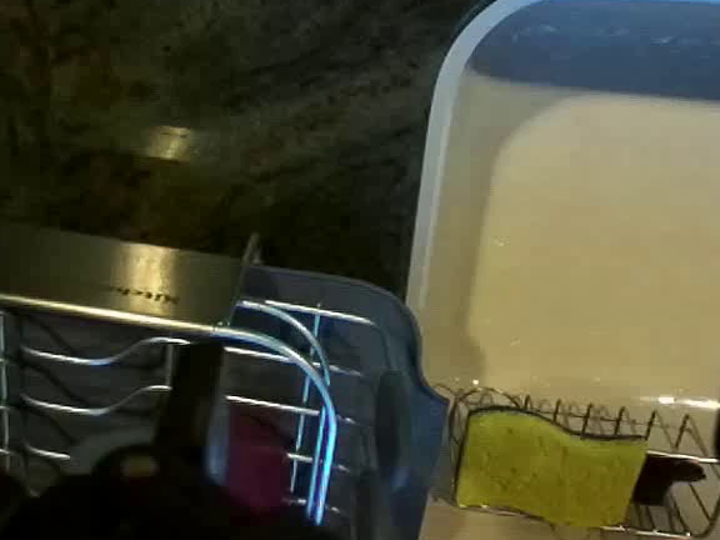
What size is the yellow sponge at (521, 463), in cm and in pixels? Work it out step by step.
Actual size ≈ 11.5 cm
Edges: (461, 451), (633, 486)
Size in the image = √((633 - 461)² + (486 - 451)²) = 176 px
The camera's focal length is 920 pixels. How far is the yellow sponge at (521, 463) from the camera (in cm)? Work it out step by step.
Depth = focal length · actual size / size in the image = 920 · 11.5 / 176 = 60.1 cm
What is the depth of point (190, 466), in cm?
11.8
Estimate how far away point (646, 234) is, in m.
0.703
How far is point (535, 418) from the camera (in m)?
0.601
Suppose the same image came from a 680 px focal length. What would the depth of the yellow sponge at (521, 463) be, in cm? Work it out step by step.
Depth = focal length · actual size / size in the image = 680 · 11.5 / 176 = 44.4 cm
